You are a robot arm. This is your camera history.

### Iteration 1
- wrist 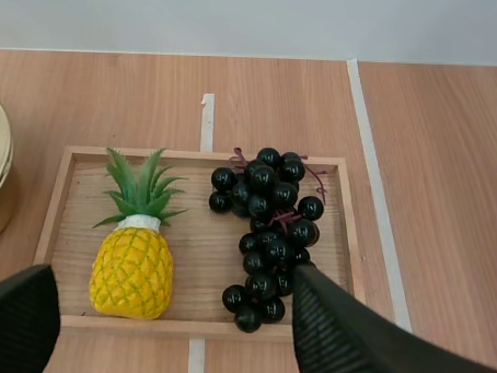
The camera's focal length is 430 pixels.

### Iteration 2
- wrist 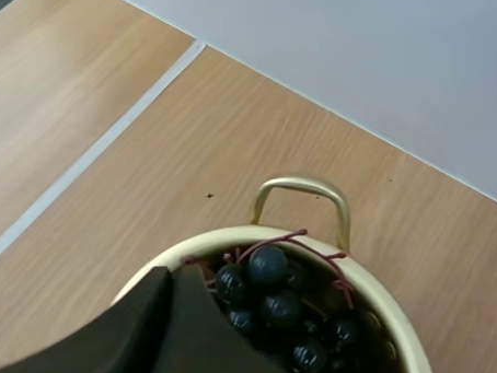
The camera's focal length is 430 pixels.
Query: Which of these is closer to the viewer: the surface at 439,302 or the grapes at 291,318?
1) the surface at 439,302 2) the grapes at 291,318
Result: 2) the grapes at 291,318
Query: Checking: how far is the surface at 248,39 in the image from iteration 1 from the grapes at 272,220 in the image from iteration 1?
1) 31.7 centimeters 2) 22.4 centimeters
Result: 2) 22.4 centimeters
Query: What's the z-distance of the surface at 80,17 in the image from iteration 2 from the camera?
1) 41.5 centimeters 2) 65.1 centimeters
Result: 1) 41.5 centimeters
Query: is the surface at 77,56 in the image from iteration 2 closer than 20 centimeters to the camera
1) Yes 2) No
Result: 2) No
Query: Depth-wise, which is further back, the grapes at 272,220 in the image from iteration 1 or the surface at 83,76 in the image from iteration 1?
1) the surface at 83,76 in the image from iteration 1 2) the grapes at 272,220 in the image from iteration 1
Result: 1) the surface at 83,76 in the image from iteration 1
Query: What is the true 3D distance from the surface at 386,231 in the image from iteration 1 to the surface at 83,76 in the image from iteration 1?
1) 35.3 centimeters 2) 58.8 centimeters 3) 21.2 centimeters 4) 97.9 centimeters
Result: 1) 35.3 centimeters
